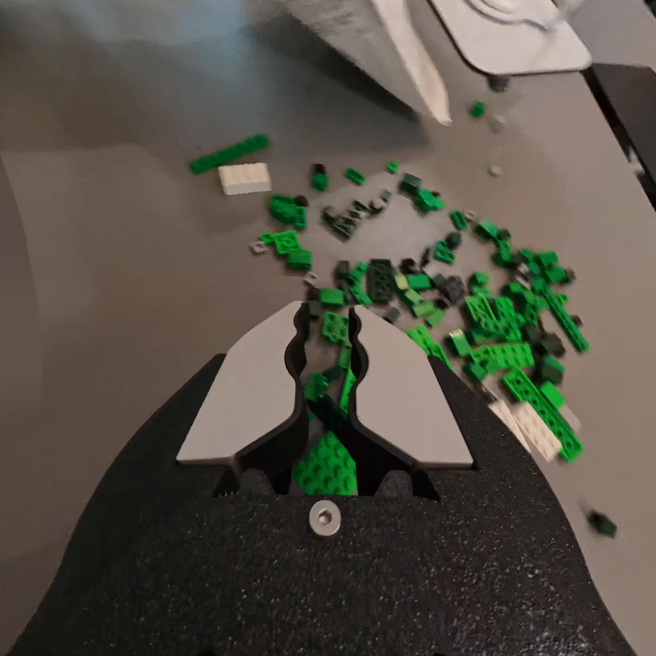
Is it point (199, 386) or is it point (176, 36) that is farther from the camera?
point (176, 36)

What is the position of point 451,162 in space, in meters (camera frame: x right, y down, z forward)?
(0.110, -0.147, 0.245)

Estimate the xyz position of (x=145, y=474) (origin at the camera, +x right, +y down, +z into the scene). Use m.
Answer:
(-0.039, 0.032, 0.059)

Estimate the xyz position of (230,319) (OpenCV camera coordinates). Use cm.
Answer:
(-6.3, -0.5, 17.7)

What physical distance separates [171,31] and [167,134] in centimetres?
11.5

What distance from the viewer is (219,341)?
17.2 centimetres

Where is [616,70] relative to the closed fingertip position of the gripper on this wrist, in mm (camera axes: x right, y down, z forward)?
(339, -294, 181)

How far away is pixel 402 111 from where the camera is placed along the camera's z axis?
0.25 metres

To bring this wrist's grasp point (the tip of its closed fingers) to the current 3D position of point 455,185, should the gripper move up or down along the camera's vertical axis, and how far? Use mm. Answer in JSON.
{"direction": "up", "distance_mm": 113}

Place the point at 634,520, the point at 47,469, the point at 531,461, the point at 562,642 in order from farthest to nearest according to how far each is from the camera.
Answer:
the point at 634,520 > the point at 47,469 > the point at 531,461 > the point at 562,642

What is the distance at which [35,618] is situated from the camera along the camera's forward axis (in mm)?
41

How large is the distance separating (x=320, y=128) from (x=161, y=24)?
170mm

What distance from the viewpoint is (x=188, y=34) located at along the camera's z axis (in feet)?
0.80

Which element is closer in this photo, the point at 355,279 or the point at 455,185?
the point at 355,279

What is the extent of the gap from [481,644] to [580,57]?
51.9cm

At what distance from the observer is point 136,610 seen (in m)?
0.04

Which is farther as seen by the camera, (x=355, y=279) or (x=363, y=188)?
(x=363, y=188)

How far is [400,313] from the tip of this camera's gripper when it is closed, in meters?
0.07

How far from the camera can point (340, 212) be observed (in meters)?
0.21

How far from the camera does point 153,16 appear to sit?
242 millimetres

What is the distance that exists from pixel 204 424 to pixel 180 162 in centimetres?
21.5

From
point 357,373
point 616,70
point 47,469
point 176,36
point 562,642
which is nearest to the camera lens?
point 562,642

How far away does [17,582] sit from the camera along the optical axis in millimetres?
127

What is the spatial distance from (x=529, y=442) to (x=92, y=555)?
8.42 inches

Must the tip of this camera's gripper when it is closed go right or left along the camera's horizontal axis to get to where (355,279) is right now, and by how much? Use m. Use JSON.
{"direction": "right", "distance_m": 0.019}

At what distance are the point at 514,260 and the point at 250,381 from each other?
22.4 centimetres

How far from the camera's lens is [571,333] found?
0.21 metres
